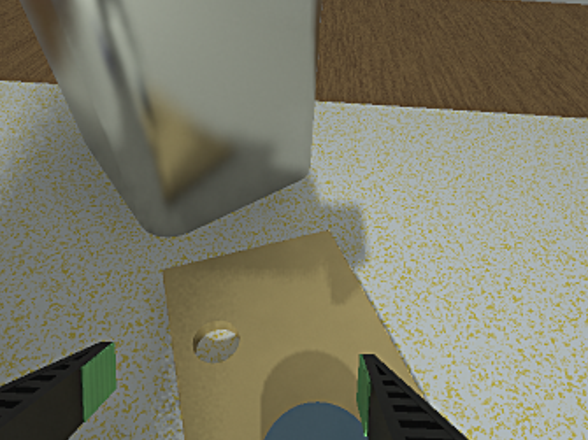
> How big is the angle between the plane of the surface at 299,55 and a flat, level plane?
90 degrees
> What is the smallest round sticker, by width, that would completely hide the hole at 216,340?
0.8 in
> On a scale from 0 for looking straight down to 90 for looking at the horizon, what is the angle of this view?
45 degrees
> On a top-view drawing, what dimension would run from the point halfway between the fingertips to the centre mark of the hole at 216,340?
1.2 in
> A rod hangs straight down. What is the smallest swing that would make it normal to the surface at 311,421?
0 degrees
